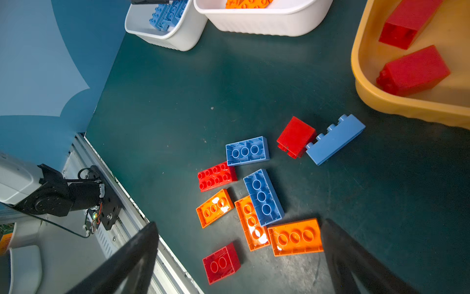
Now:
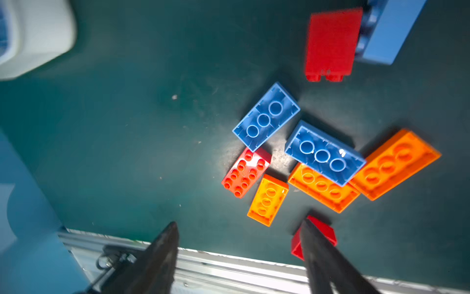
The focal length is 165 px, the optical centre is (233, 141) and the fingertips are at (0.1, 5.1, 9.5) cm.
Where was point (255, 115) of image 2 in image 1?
[242, 145]
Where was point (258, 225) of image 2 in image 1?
[197, 222]
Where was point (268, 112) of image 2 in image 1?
[249, 149]
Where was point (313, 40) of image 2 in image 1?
[288, 128]
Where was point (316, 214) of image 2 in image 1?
[237, 244]
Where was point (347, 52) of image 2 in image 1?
[300, 144]
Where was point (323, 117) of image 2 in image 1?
[280, 179]
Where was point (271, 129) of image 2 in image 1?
[245, 159]
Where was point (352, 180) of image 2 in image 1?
[270, 229]
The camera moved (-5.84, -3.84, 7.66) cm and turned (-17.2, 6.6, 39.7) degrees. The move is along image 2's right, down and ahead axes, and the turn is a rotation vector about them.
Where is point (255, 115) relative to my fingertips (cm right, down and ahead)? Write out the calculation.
Match in image 1: (242, 145)
Lens distortion: small
Corrected for the turn = (242, 145) rotated by (17.2, -6.6, -39.7) degrees = (208, 98)
Shift in x = 208 - 255 = -47 px
Pixels from centre = 208 - 233 = -25 px
Depth = (focal length × move right - pixels from centre × move ahead) / shift = (165 × (-5.84) - (-25) × 7.66) / (-47) = (-963.6 - (-191.5)) / (-47) = -772.1 / (-47) = 16.4 cm
Right of the camera ≈ 2.2 cm
Down from the camera ≈ -2.4 cm
From the fingertips = (right, down, depth) - fingertips = (2.2, -2.4, 16.4) - (0.1, 5.1, 9.5) = (2.1, -7.5, 6.9) cm
Between the fingers? no
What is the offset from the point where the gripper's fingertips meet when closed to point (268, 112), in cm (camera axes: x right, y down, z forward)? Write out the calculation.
Match in image 1: (249, 149)
Lens distortion: small
Corrected for the turn = (249, 149) rotated by (17.2, -6.6, -39.7) degrees = (216, 96)
Shift in x = 216 - 268 = -52 px
Pixels from centre = 216 - 233 = -17 px
Depth = (focal length × move right - pixels from centre × move ahead) / shift = (165 × (-5.84) - (-17) × 7.66) / (-52) = (-963.6 - (-130.22)) / (-52) = -833.38 / (-52) = 16.0 cm
Right of the camera ≈ 3.4 cm
Down from the camera ≈ -2.6 cm
From the fingertips = (right, down, depth) - fingertips = (3.4, -2.6, 16.0) - (0.1, 5.1, 9.5) = (3.3, -7.7, 6.5) cm
Between the fingers? no
